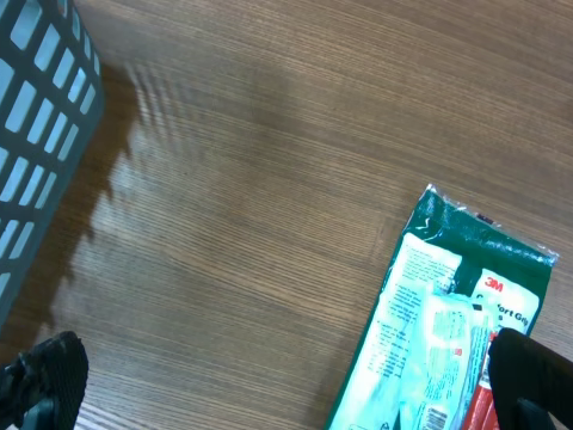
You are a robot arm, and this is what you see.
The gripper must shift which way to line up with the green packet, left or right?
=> Right.
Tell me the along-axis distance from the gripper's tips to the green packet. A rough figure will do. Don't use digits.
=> Twenty-one centimetres.
